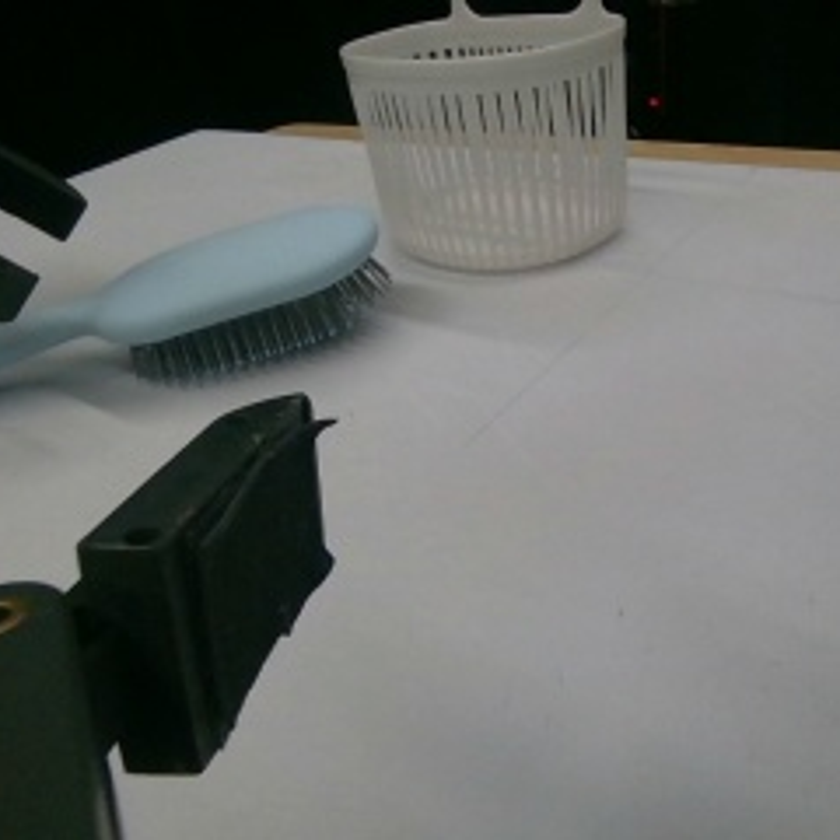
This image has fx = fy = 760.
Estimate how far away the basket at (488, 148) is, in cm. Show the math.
Real size ≈ 11.5 cm
Opposite edges: (365, 136), (624, 136)
Apparent size = 624 − 365 = 259 px
Distance = focal length × real size / apparent size = 760 × 11.5 / 259 = 33.7 cm
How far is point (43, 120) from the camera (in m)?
1.172
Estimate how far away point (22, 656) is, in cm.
5.7
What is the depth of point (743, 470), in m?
0.220
